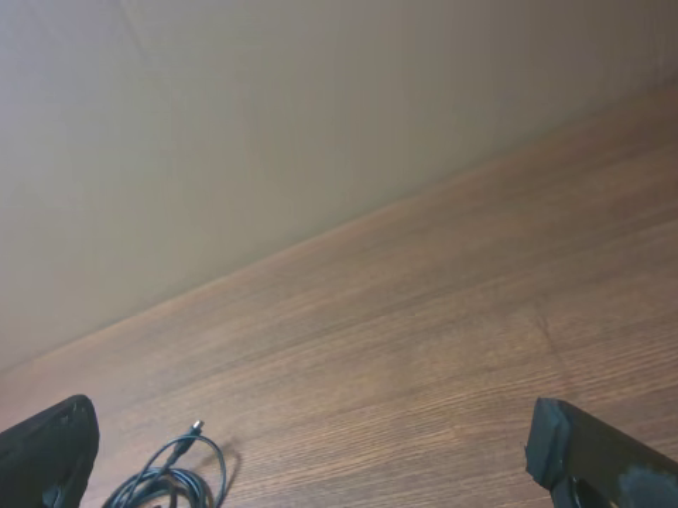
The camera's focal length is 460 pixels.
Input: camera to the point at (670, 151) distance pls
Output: 42.8 cm
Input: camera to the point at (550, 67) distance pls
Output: 54.2 cm
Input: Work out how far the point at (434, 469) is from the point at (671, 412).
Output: 12.8 cm
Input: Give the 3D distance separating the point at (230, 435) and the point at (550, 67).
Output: 52.7 cm
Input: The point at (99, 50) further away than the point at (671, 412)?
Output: Yes
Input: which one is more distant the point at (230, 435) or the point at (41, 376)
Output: The point at (41, 376)
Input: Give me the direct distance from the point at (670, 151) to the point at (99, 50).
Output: 62.5 cm
